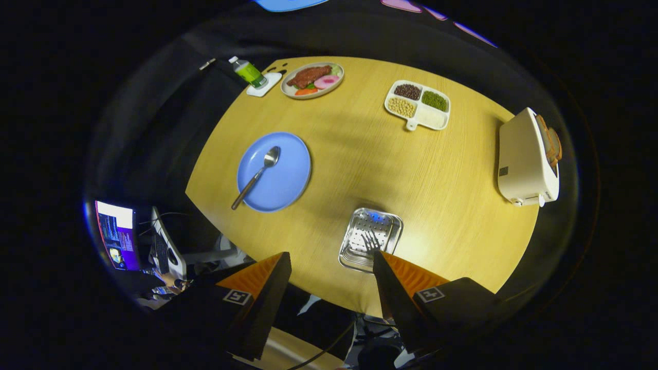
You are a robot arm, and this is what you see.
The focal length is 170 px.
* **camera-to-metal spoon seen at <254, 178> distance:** 36.0 centimeters
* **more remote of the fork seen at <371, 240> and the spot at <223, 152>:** the spot at <223, 152>
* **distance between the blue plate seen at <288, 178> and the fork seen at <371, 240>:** 22.4 centimeters
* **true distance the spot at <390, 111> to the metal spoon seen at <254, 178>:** 35.6 centimeters
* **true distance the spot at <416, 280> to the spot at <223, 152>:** 57.3 centimeters
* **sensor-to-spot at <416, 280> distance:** 8.6 centimeters
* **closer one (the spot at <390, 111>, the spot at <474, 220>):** the spot at <474, 220>
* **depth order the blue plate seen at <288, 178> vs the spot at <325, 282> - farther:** the blue plate seen at <288, 178>
